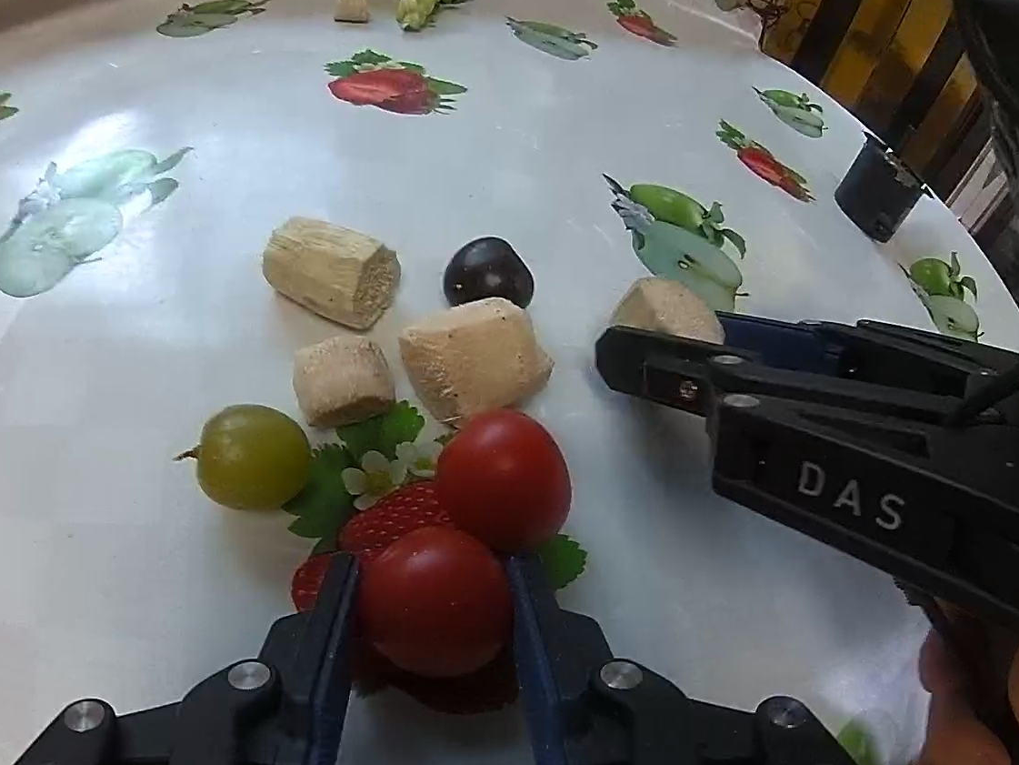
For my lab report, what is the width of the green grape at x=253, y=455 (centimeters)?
2.8 centimeters
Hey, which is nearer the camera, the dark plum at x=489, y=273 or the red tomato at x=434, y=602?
the red tomato
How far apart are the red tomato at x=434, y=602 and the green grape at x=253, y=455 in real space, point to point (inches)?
2.1 inches
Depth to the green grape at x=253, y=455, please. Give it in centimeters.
12.2 centimeters
